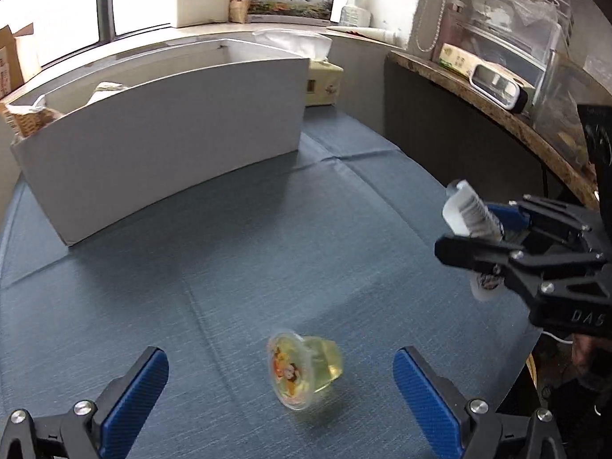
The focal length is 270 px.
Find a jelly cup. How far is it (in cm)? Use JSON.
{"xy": [305, 370], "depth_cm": 13.3}
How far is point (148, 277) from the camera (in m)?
0.194
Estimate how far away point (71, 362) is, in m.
0.146
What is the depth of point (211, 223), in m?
0.231
